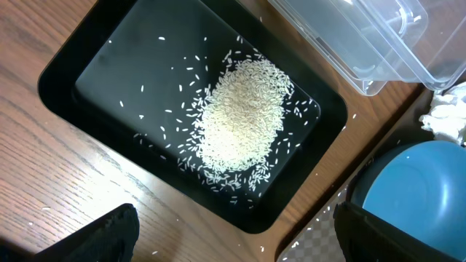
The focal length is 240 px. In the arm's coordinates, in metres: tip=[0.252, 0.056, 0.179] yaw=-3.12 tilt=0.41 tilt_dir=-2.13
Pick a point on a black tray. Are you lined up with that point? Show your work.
Black tray: pixel (113, 58)
Spot straight below the gripper: (197, 142)
Offset right in the image: about -0.086 m
Offset up in the image: about 0.091 m
Image right, in the arm's axes = (cos(yaw), sin(yaw)) = (cos(-3.12), sin(-3.12)) = (-1.000, -0.022)
Image up, in the arm's axes = (-sin(yaw), cos(yaw)) = (0.022, -1.000)
Move = offset right * image right + offset up * image up = -0.086 * (-1.000, -0.022) + 0.091 * (0.022, -1.000) = (0.088, -0.089) m
Goal = tip + move = (0.252, 0.056) + (0.088, -0.089) = (0.340, -0.033) m
Length of the move = sqrt(0.088^2 + (-0.089)^2) = 0.125 m
Lined up (within 0.02 m)? 0.125 >= 0.02, so no
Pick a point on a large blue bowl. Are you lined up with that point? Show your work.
Large blue bowl: pixel (416, 193)
Spot straight below the gripper: (197, 142)
Offset right in the image: about 0.321 m
Offset up in the image: about -0.086 m
Image right, in the arm's axes = (cos(yaw), sin(yaw)) = (cos(-3.12), sin(-3.12)) = (-1.000, -0.022)
Image up, in the arm's axes = (-sin(yaw), cos(yaw)) = (0.022, -1.000)
Move = offset right * image right + offset up * image up = 0.321 * (-1.000, -0.022) + (-0.086) * (0.022, -1.000) = (-0.323, 0.079) m
Goal = tip + move = (0.252, 0.056) + (-0.323, 0.079) = (-0.071, 0.135) m
Length of the move = sqrt((-0.323)^2 + 0.079^2) = 0.333 m
Lined up (within 0.02 m)? 0.333 >= 0.02, so no
